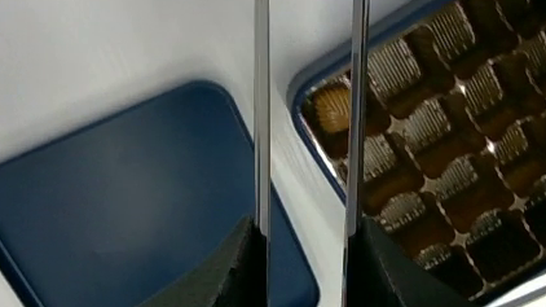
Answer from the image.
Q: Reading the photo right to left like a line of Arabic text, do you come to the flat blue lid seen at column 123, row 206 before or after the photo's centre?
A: after
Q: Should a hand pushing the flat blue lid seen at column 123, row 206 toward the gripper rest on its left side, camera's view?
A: yes
